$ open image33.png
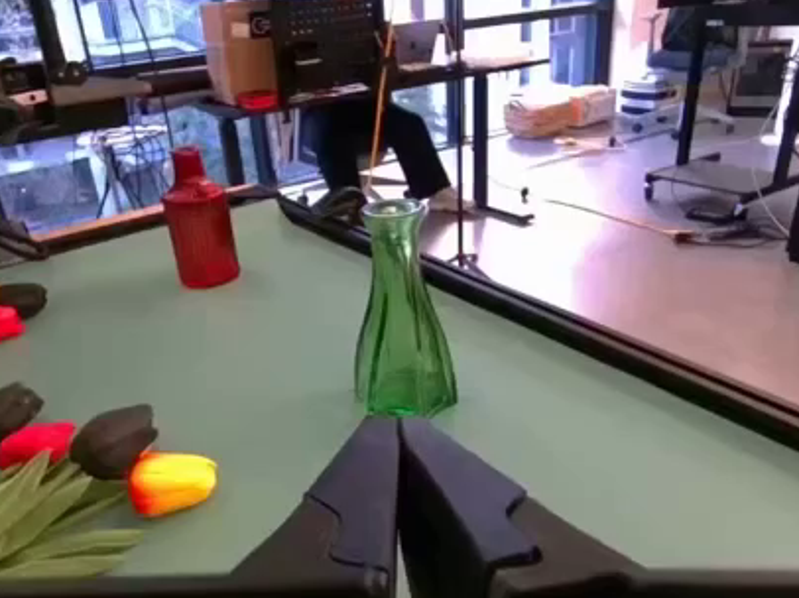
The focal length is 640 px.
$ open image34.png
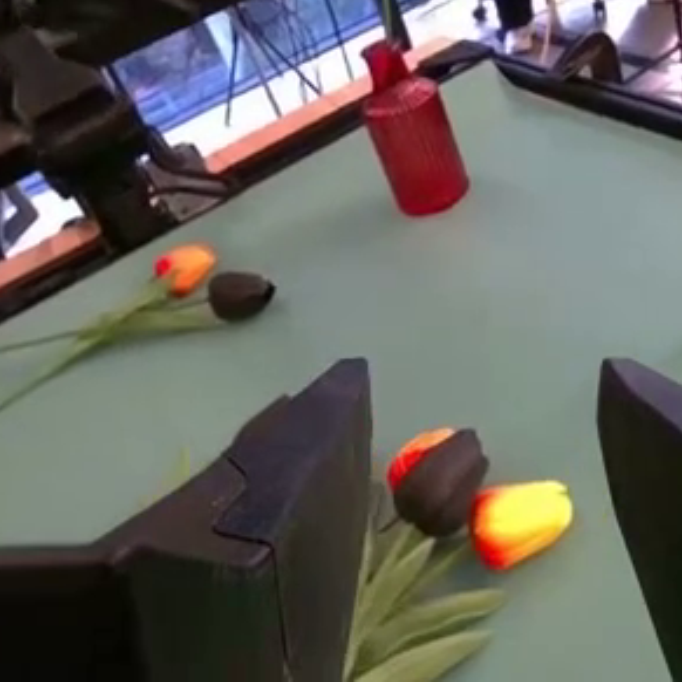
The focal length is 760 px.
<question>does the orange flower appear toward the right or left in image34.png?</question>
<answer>right</answer>
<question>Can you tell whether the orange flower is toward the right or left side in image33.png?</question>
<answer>left</answer>
